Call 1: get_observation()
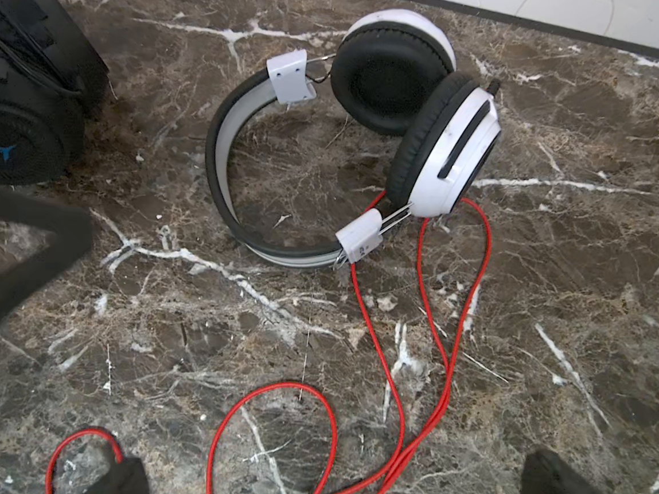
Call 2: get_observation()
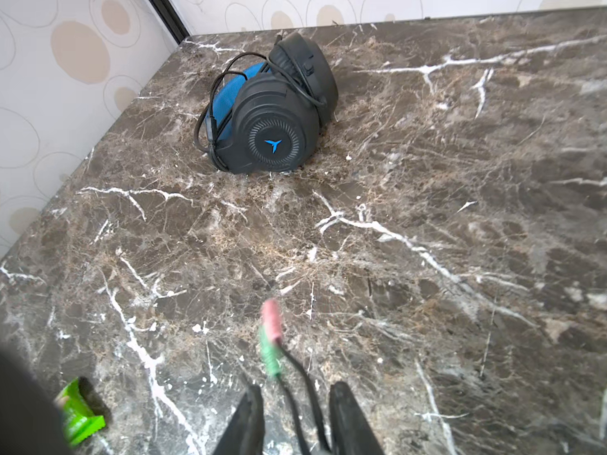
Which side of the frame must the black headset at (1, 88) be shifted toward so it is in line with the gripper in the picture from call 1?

Right.

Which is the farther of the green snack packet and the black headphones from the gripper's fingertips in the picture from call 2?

The green snack packet.

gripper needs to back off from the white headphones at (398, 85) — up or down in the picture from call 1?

Down.

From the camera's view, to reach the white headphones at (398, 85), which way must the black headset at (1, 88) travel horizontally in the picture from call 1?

Right.

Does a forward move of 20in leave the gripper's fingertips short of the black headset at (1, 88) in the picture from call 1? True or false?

False.

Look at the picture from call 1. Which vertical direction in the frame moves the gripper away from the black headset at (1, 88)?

Down.

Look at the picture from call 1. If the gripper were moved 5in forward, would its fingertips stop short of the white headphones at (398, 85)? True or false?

True.

